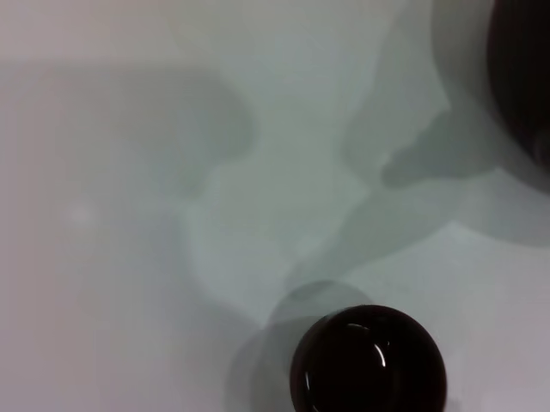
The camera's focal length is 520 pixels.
Calculate the distance from the surface at <157, 242> to the surface at <374, 296>. (in millimeters) No need to be exact.

82 mm

please estimate depth for the surface at <149, 280>
(in millimeters) No need to be exact.

181 mm

Estimate the camera's range to the surface at <127, 87>. (in millimeters) No need to be exact.

190 mm

I'd like to know the distance between the surface at <127, 87> and the surface at <266, 240>. (in millimeters) No need to be exact.

75 mm

Taking 80 mm as the threshold, is the surface at <168, 132> beyond it from the camera?

yes

distance from the surface at <149, 280> to the surface at <168, 132>? (in millimeters) No need to be exact.

54 mm

